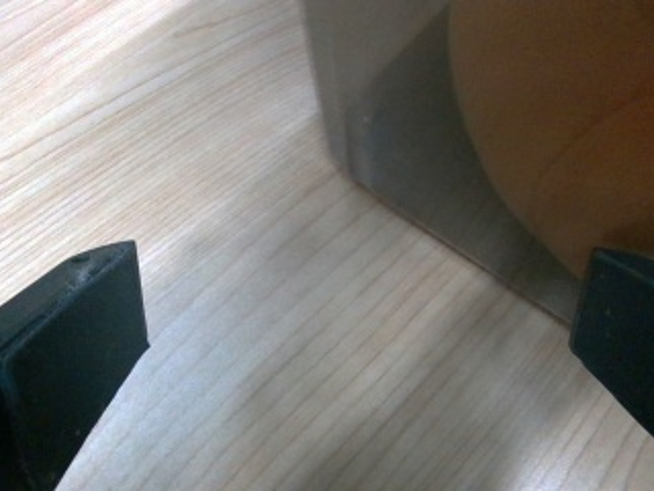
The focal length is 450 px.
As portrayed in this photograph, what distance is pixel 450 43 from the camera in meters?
0.075

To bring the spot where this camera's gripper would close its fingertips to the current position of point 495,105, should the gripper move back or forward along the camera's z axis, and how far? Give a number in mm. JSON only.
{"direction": "back", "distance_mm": 35}

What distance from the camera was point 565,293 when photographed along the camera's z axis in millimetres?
109

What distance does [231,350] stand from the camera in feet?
0.442

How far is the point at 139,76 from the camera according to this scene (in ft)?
0.593

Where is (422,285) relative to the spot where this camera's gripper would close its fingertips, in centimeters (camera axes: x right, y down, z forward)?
(2.3, 0.5, 2.9)

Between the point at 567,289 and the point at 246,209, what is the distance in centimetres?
10.1

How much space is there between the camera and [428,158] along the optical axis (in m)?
0.102

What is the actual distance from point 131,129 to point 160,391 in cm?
10.0

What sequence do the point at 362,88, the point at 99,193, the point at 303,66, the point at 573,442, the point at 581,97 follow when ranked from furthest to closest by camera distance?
1. the point at 303,66
2. the point at 99,193
3. the point at 573,442
4. the point at 362,88
5. the point at 581,97

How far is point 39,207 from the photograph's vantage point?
156mm

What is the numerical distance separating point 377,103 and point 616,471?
0.116 meters

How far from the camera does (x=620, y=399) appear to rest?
8.2cm

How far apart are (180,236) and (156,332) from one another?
0.033 metres

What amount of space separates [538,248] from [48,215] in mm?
157

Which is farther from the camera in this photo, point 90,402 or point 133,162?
point 133,162

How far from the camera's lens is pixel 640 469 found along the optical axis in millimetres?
121

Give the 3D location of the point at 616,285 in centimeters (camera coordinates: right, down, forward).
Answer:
(5.2, 0.7, 8.1)

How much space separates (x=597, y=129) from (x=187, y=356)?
11.9cm

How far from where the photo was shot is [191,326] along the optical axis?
138mm

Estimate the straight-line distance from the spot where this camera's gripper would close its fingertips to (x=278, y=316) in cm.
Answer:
3.7

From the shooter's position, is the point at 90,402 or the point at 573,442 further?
the point at 573,442

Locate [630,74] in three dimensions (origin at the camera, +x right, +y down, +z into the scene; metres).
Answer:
(0.047, -0.026, 0.069)

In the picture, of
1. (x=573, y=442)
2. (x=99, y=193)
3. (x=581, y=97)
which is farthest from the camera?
(x=99, y=193)

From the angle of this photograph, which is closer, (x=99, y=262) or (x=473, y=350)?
(x=99, y=262)

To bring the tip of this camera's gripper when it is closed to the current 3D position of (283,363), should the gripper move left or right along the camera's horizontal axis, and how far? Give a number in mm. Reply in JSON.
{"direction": "left", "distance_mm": 20}

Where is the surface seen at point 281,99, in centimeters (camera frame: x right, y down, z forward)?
(-1.8, -5.8, 17.4)
